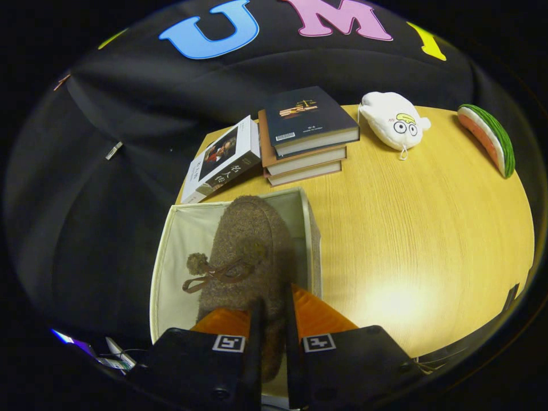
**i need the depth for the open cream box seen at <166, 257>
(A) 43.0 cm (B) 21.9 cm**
B

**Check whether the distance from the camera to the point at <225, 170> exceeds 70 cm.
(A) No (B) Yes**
A

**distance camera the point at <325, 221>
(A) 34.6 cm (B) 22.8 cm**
A

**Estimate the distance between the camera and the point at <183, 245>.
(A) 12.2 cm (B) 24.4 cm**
B

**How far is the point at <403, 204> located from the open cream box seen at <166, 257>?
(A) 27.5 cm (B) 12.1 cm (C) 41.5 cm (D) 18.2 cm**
C

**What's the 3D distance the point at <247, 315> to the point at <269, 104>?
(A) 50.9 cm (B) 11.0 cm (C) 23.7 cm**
A

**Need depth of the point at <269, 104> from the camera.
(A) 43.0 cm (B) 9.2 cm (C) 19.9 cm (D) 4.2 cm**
A

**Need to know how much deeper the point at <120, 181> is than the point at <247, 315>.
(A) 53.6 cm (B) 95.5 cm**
A

